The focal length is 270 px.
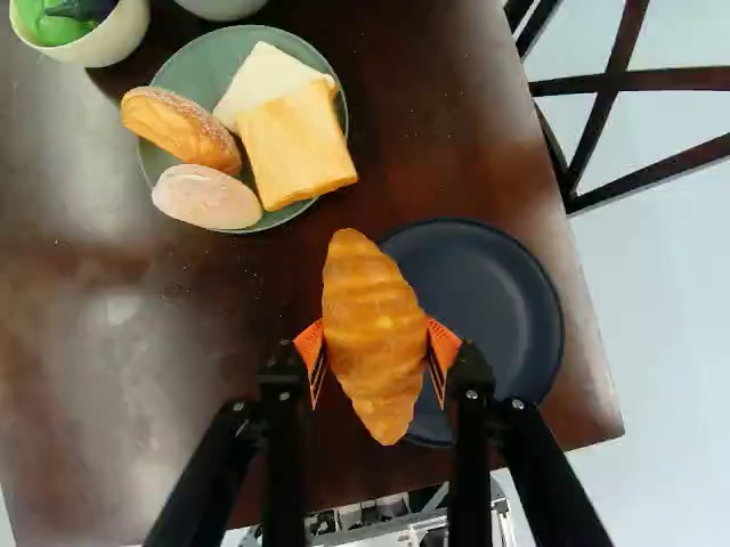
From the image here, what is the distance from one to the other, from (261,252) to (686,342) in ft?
5.064

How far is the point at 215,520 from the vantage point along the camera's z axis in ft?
0.298

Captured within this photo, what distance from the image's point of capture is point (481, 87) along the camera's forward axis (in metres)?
0.337

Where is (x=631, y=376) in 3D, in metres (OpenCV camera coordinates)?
(0.986, 0.356, 1.027)

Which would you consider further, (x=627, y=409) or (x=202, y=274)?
(x=627, y=409)

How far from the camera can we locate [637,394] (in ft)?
3.363

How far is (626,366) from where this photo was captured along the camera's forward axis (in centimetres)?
102.9

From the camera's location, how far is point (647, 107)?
1033 millimetres

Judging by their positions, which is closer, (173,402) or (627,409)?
(173,402)

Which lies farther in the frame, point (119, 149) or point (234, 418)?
point (119, 149)

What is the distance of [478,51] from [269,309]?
416 millimetres

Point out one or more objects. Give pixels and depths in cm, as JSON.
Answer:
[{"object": "empty plate", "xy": [496, 301], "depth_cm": 32.2}, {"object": "white bread slice", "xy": [264, 76], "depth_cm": 31.4}, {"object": "table", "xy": [79, 366], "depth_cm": 33.2}, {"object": "croissant", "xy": [373, 329], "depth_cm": 15.3}, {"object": "grey-green plate", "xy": [184, 76], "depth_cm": 33.1}, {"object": "oblong browned roll", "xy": [180, 129], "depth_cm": 27.9}]

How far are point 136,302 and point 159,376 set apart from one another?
0.096m

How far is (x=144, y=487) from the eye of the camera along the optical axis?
32.4cm

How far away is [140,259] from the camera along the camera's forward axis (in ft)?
1.105

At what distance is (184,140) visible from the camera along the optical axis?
0.926ft

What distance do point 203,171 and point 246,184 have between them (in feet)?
0.189

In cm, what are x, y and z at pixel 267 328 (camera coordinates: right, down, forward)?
(-13.1, 5.4, 32.9)
